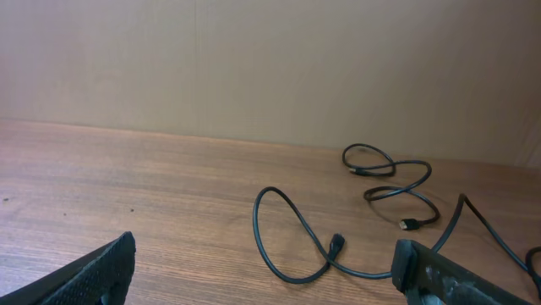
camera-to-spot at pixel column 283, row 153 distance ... 23.2 inches.
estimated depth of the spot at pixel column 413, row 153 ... 24.3 inches.
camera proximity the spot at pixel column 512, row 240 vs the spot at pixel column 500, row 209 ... The spot at pixel column 512, row 240.
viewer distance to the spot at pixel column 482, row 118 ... 22.4 inches.
